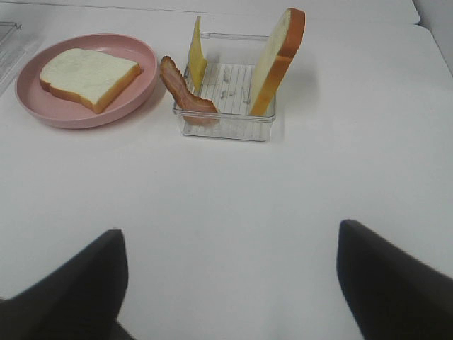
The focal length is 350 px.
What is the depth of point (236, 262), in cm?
36.3
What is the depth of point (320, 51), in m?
0.600
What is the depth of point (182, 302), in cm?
33.9
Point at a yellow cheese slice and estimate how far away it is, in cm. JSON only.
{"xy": [197, 61], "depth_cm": 53.1}
